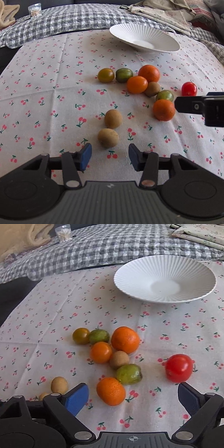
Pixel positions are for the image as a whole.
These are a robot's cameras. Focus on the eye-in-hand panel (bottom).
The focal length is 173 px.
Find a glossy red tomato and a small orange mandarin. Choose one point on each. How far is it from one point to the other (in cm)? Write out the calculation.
Glossy red tomato: pixel (179, 368), depth ≈ 20.3 cm
Small orange mandarin: pixel (111, 391), depth ≈ 19.6 cm
Difference across the image ≈ 8.6 cm
Depth difference = 20.3 - 19.6 = 0.7 cm
Distance = sqrt(difference across the image^2 + depth difference^2) = sqrt(8.6^2 + 0.7^2) = 8.6 cm
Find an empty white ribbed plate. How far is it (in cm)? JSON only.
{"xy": [140, 276], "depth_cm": 38.1}
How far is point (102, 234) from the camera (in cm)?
56.9
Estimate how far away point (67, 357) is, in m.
0.28
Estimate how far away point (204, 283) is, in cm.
32.1
